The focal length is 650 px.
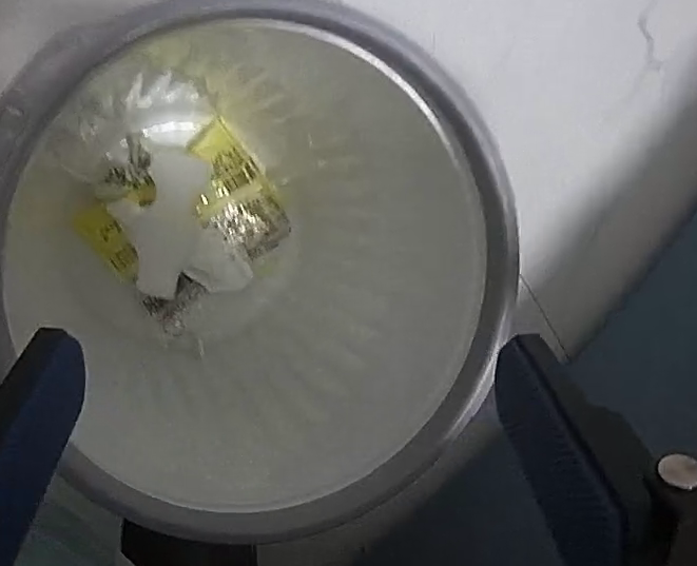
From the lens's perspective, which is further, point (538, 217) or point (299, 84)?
point (538, 217)

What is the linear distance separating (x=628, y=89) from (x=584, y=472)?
1.875ft

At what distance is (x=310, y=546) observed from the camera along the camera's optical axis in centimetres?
50.6

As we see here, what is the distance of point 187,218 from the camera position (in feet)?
1.358

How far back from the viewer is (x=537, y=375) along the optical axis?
0.336 feet

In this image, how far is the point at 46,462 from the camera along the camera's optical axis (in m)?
0.093

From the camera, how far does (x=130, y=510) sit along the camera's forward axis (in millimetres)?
230

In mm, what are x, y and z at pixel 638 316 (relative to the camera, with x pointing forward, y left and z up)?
(526, -252, -36)

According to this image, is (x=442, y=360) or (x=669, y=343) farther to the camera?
(x=669, y=343)

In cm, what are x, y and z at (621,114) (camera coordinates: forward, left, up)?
(56.0, -26.1, 14.9)

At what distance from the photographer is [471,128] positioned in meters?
0.251

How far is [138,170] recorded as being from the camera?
1.258ft

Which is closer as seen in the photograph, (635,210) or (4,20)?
(4,20)

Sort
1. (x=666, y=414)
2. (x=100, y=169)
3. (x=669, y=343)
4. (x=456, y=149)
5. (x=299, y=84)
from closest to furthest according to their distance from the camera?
(x=456, y=149), (x=299, y=84), (x=100, y=169), (x=666, y=414), (x=669, y=343)

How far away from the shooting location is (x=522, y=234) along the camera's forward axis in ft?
1.763

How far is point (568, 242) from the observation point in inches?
21.87

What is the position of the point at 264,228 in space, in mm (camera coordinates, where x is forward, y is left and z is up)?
(450, 59, 38)

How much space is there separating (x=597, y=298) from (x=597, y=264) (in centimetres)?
3.3

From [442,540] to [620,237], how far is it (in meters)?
0.317

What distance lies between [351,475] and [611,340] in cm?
34.7

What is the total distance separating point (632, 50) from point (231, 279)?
432mm

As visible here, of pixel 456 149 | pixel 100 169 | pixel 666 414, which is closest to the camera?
pixel 456 149

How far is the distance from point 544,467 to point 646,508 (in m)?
0.022
